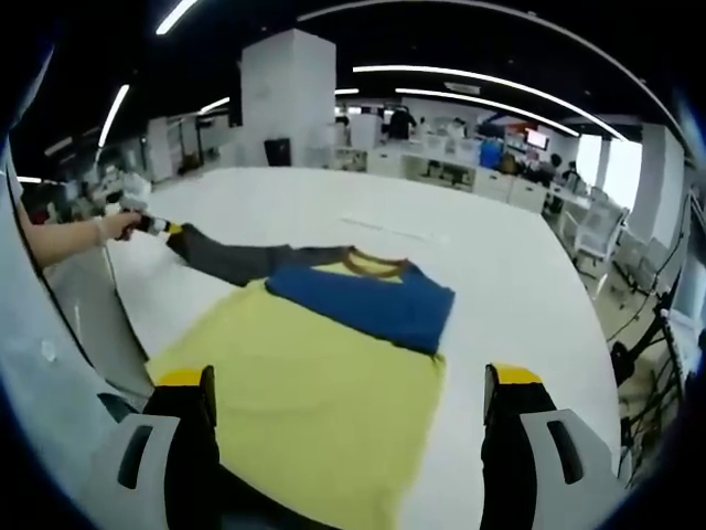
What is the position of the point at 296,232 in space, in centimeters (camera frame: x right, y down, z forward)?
(-13.5, -8.4, 59.1)

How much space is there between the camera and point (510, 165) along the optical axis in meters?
1.76

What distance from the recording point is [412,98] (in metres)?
6.22

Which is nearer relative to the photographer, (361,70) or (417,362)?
(417,362)

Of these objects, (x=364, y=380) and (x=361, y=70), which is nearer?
(x=364, y=380)

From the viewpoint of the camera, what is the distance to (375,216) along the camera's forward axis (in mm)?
678

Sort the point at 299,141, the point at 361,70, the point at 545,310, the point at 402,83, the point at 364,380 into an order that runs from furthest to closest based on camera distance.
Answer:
the point at 402,83 → the point at 361,70 → the point at 299,141 → the point at 545,310 → the point at 364,380

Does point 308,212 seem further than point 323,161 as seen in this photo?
No

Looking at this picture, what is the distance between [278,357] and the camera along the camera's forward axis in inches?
11.08

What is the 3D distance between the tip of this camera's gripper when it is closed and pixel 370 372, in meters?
0.16

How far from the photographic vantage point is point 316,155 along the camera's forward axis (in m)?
2.99

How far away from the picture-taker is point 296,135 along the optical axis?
2609mm

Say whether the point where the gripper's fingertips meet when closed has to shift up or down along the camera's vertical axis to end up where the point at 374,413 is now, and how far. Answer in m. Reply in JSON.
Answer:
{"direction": "down", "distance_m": 0.109}

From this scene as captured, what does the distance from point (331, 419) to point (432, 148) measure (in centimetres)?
248.6

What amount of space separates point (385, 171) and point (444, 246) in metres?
2.09

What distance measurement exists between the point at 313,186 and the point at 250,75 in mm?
2954

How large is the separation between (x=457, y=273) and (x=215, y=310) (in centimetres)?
46.2

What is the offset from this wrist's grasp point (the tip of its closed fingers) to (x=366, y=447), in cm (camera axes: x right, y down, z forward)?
(0.7, 13.2, 5.8)

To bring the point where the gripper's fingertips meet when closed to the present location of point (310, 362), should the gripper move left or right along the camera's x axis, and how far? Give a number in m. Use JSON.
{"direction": "left", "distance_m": 0.060}

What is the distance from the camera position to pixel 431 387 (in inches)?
9.60

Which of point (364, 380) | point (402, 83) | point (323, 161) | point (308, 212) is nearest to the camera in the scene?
point (364, 380)

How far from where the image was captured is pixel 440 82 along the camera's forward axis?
174.74 inches

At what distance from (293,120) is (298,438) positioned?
309.8 cm

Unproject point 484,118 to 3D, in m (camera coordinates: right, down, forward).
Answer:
(4.605, -4.946, 5.768)

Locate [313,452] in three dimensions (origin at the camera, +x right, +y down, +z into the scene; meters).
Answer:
(-0.035, 0.190, 0.180)

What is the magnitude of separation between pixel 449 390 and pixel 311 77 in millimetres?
3517

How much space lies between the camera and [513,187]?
1.77 metres
